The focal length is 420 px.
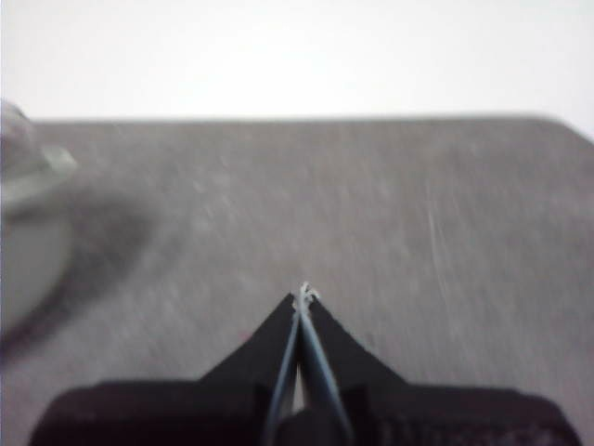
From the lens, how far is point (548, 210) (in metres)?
0.456

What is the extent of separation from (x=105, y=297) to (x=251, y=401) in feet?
1.092

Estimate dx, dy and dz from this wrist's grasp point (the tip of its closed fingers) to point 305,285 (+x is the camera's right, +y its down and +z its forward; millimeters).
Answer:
(1, 27, 211)

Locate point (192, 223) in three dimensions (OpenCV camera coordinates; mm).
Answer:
(-119, 2, 444)

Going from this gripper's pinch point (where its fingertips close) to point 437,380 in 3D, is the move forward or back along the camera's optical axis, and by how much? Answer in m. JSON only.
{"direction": "forward", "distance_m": 0.139}

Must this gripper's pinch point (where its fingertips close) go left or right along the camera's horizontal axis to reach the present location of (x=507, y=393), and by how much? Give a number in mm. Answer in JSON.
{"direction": "right", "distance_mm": 28}

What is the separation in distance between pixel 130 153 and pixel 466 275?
0.485 meters

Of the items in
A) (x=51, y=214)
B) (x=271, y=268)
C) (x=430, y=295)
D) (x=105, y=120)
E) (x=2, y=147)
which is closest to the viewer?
(x=2, y=147)

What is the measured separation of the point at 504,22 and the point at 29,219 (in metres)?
0.693

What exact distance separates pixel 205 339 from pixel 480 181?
0.382 meters

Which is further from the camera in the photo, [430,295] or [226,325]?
[430,295]

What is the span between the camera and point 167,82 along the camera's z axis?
0.712m

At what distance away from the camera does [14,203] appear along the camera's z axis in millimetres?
253

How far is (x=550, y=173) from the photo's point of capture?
53.5 centimetres

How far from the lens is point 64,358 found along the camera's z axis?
11.49 inches

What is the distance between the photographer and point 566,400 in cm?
25.9

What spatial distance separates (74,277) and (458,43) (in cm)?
63.4

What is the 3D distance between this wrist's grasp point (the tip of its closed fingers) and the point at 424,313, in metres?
0.218

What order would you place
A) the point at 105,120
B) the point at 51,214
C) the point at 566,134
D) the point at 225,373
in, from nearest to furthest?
the point at 225,373
the point at 51,214
the point at 566,134
the point at 105,120

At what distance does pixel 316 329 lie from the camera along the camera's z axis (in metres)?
0.103

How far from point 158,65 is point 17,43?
0.231 meters

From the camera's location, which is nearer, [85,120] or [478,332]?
[478,332]

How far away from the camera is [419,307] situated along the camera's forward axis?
1.089 feet

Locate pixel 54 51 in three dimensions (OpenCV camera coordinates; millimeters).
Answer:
(-412, -280, 690)

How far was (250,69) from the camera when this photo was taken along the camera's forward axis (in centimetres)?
69.9

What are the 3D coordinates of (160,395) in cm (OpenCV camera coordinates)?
(-1.9, 2.3, 5.5)
